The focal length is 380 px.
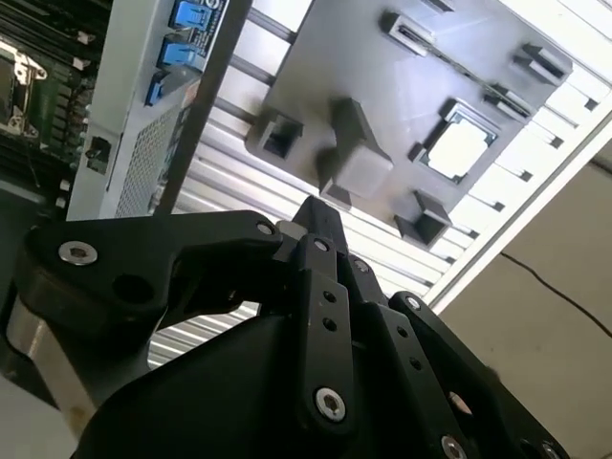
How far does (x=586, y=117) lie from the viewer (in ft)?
1.138

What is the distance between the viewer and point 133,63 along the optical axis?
167 millimetres

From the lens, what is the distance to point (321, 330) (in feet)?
0.255

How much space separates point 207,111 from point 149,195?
0.290ft

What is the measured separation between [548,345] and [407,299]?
1.952 meters

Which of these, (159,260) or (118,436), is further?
(159,260)

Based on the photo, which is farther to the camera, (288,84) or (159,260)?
(288,84)

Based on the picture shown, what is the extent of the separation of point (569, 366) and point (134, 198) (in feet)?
6.968

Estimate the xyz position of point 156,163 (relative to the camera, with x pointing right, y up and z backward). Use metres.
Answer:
(-0.115, 0.050, -0.292)

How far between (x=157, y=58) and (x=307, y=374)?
0.178m

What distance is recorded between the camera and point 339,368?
7.0 centimetres

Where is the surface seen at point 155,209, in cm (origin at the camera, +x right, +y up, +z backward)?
(-14.9, 1.9, -37.5)

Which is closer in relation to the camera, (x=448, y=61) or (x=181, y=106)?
(x=181, y=106)

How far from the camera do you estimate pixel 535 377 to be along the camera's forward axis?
5.908 feet

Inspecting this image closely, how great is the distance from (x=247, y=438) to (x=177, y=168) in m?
0.330

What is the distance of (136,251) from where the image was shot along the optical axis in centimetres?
7.8

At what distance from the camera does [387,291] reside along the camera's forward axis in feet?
1.501

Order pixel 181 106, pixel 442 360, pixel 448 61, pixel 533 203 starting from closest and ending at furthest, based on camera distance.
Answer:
pixel 442 360, pixel 181 106, pixel 448 61, pixel 533 203

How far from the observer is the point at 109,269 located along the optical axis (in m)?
0.070

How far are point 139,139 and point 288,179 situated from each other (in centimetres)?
18.3

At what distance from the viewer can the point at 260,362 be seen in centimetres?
7.2

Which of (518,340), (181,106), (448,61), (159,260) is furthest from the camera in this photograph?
(518,340)

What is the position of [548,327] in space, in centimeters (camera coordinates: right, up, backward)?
(105.1, -42.7, -161.8)
